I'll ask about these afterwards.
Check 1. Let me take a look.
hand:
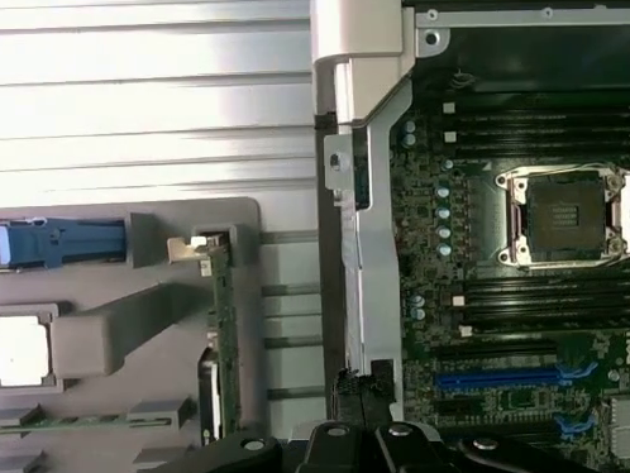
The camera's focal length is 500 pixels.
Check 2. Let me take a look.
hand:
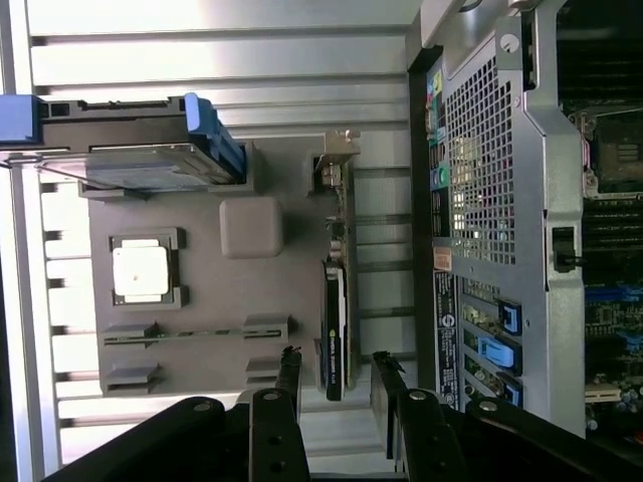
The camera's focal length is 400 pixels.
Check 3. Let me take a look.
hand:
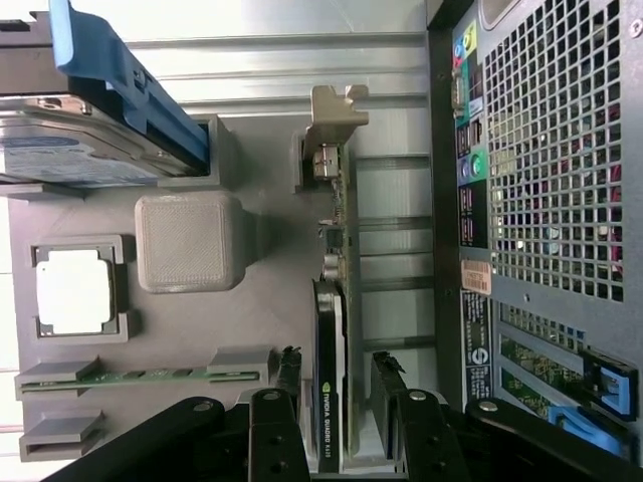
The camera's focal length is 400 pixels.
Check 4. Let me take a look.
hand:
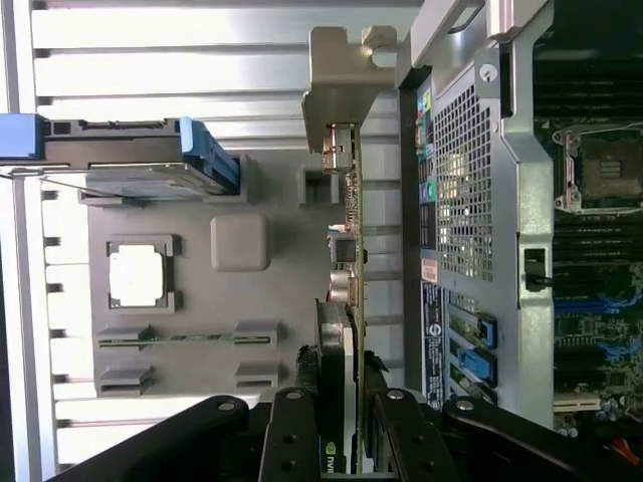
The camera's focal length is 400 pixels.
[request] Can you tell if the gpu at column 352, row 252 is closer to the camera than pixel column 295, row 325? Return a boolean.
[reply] true
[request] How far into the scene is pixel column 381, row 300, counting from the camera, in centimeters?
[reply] ~35.0 centimetres
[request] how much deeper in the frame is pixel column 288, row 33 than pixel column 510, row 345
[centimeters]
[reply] ~15.0 centimetres
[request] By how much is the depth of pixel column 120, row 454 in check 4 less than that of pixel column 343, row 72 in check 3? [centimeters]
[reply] 17.7 centimetres
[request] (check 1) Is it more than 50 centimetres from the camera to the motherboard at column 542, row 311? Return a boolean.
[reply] false
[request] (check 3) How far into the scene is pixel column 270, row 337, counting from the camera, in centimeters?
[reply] ~25.3 centimetres
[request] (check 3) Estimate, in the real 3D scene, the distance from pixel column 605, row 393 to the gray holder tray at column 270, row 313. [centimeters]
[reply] ~17.8 centimetres
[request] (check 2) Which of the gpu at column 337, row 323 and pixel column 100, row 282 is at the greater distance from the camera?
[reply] pixel column 100, row 282
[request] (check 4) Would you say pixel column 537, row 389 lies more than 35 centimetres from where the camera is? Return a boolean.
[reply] false
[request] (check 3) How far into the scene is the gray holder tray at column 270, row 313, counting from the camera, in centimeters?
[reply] ~25.3 centimetres
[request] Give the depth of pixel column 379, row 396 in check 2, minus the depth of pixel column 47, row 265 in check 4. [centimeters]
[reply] -21.3 centimetres
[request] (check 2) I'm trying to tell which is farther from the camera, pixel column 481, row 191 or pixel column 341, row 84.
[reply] pixel column 341, row 84
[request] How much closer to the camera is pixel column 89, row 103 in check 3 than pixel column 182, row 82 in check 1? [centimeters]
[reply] 27.2 centimetres
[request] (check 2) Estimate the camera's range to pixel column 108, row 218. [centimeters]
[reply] ~32.0 centimetres
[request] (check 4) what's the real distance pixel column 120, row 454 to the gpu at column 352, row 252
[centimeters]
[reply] ~9.3 centimetres
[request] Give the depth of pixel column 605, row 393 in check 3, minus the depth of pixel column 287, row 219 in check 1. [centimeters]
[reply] -25.3 centimetres
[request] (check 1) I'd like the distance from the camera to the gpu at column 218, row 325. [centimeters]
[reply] ~29.5 centimetres
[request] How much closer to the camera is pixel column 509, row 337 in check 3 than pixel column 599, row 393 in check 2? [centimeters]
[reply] 9.1 centimetres
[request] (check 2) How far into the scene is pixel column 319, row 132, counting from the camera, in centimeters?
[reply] ~33.3 centimetres
